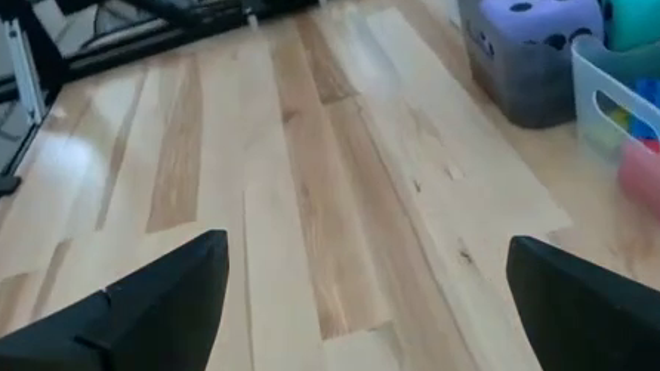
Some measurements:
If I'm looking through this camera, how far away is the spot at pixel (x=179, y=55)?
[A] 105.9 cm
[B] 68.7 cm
B

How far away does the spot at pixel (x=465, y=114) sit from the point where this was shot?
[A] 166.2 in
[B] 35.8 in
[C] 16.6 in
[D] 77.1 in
C

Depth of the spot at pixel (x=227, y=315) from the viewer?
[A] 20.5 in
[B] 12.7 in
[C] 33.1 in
B

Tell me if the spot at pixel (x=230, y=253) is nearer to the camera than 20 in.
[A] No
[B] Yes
B

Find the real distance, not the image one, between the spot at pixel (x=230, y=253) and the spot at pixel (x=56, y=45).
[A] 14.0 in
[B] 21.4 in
B

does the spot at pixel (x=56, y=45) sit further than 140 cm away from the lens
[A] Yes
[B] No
B

